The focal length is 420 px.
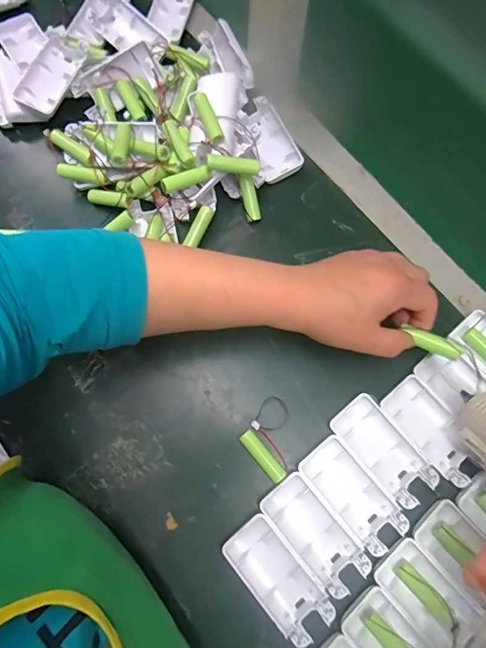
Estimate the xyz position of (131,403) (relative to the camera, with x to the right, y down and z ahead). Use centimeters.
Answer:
(-10.4, 7.4, 38.4)

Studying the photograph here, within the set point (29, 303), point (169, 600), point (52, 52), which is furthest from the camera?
point (52, 52)

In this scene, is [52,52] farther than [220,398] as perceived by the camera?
Yes

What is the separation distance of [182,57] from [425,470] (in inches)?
18.03

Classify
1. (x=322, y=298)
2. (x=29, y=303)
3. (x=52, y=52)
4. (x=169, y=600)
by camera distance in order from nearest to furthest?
(x=29, y=303) < (x=322, y=298) < (x=169, y=600) < (x=52, y=52)

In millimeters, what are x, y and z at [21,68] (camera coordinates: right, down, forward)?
(-231, -266, 425)

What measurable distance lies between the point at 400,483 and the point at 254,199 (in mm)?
293

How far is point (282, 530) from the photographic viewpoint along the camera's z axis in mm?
354

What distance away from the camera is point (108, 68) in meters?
0.422

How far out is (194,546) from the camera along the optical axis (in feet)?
1.155

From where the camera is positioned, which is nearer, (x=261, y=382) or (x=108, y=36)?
(x=261, y=382)

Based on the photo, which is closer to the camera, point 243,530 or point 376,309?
point 376,309

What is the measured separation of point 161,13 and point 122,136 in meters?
0.190

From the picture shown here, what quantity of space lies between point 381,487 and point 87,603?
246mm

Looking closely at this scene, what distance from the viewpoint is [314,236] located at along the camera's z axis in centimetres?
42.7

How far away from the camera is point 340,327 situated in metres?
0.311

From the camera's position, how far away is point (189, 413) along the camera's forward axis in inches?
15.01

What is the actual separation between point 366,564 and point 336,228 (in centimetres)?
30.3

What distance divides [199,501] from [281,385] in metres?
0.125

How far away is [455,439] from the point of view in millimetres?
375

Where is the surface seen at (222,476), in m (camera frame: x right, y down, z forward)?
(-0.018, 0.135, 0.370)

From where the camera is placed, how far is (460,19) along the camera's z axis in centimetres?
60.9

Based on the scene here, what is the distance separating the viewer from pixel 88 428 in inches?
14.81
